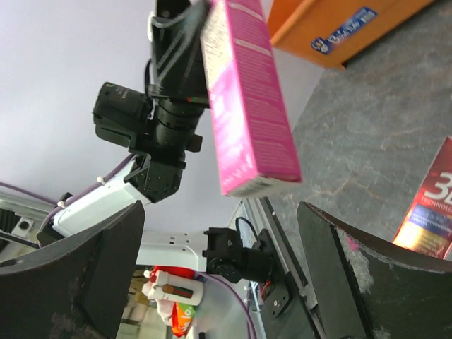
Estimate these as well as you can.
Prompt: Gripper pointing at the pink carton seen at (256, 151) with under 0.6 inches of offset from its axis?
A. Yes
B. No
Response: B. No

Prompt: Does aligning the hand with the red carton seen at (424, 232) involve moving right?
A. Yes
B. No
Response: A. Yes

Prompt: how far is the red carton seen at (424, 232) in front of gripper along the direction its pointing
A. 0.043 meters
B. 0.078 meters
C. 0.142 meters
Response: A. 0.043 meters

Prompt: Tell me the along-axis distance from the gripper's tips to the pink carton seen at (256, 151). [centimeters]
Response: 1.4 centimeters

